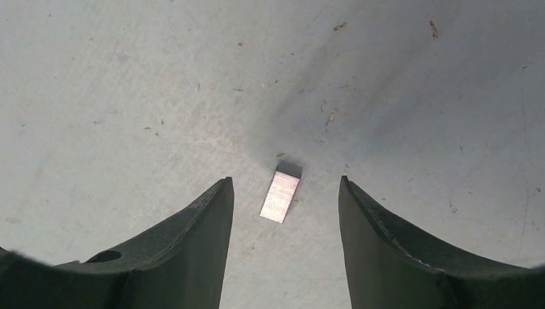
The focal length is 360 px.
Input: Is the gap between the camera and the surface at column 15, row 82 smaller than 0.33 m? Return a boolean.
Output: true
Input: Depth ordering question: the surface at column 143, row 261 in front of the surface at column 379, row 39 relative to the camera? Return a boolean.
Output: true
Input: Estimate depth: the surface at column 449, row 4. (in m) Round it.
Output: 0.13 m
